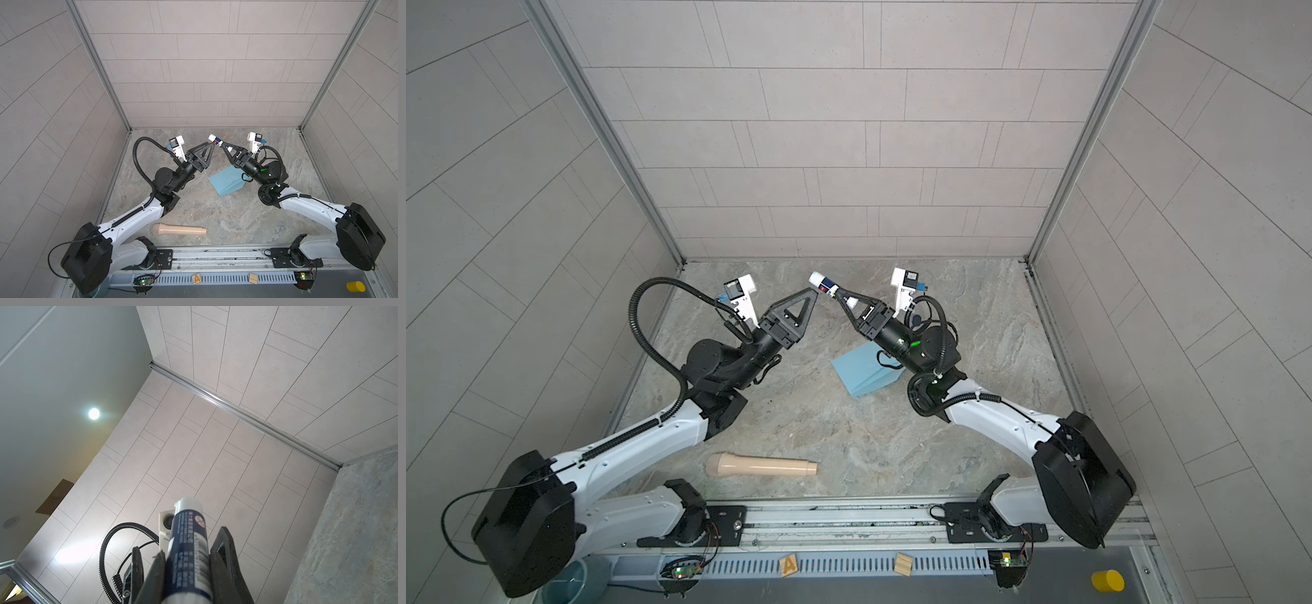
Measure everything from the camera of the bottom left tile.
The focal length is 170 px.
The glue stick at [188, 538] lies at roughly 9.4cm from the camera.
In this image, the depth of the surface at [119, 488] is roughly 73.2cm.
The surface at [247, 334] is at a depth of 51.8cm.
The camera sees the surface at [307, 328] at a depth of 43.3cm.
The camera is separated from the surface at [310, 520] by 67.9cm.
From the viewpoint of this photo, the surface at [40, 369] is 129.5cm away.
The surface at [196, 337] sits 62.3cm from the camera.
